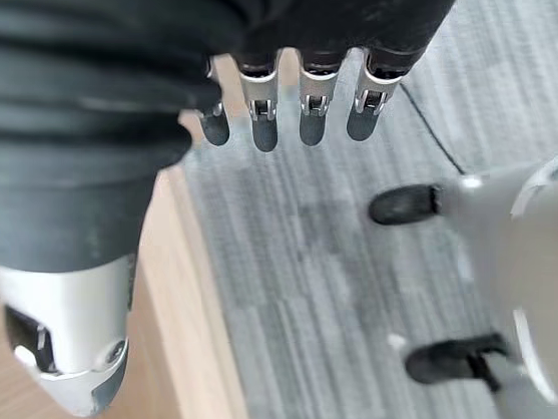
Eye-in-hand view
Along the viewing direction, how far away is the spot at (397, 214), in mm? 580 millimeters
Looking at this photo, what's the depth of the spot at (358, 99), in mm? 155 millimeters
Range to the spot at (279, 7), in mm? 65 millimeters
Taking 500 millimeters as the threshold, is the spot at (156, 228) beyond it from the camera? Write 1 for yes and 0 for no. 1
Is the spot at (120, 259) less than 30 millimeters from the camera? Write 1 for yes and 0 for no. 0
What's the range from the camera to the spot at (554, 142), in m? 0.555 meters
